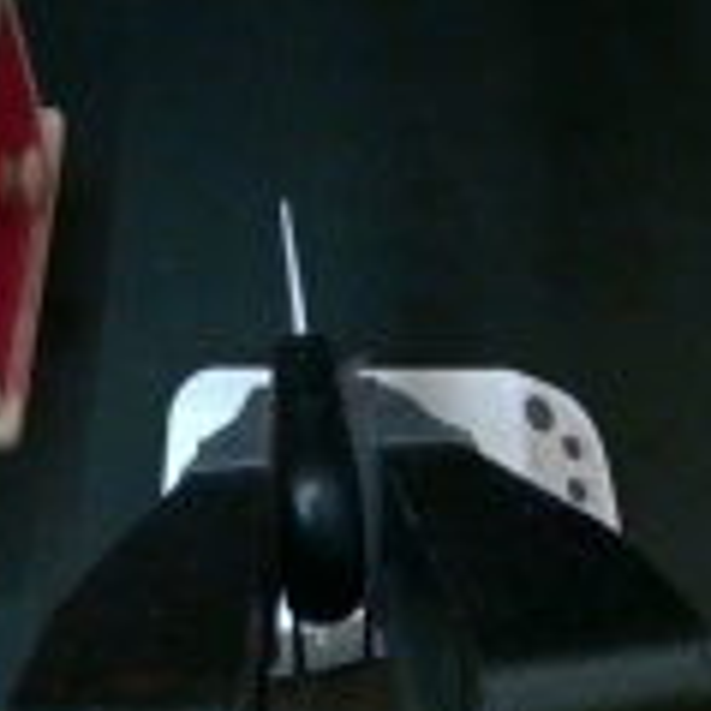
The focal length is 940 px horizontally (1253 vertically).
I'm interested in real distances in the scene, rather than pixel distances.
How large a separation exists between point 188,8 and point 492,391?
0.259m

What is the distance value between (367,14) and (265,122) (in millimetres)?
84

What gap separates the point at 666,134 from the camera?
1.635 ft

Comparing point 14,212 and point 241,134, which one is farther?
point 241,134

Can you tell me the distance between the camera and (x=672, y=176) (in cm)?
48.7

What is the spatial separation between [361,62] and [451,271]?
115 mm

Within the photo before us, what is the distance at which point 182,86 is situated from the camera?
50.3 cm

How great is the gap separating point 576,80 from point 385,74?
104mm

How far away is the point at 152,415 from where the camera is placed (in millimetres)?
420

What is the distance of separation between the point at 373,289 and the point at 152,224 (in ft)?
0.374

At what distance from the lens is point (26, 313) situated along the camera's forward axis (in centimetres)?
42.3

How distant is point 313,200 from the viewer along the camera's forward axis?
47.2cm

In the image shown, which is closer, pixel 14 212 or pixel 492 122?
pixel 14 212

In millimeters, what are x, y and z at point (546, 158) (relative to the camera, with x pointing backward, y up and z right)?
(-488, 77, 98)

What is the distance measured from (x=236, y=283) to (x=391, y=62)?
13.8cm

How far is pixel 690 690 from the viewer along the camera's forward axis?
0.250 ft

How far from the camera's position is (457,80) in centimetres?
51.0

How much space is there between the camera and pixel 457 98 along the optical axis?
0.504 meters

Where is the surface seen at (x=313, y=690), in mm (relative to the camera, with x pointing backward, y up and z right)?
(-348, -91, -16)

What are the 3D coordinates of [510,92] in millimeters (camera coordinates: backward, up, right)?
(-507, 107, 83)
